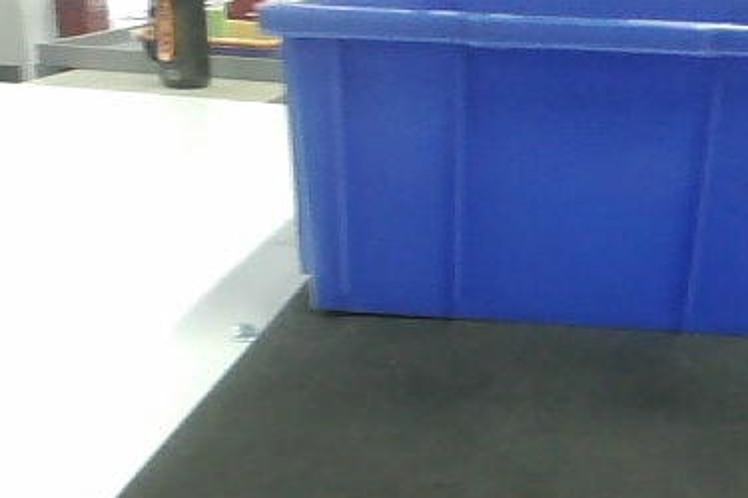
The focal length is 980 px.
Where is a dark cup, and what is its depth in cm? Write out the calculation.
Location: (184, 4)
Edges: (152, 25), (206, 25)
Apparent size = 206 − 152 = 54 px
Actual size ≈ 6.3 cm
Depth = focal length × actual size ÷ apparent size = 980 × 6.3 ÷ 54 = 114.3 cm
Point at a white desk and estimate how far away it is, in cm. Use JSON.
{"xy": [46, 301], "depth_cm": 64.1}
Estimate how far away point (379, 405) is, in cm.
47.3
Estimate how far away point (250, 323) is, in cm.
58.2
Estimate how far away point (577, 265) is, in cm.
55.3
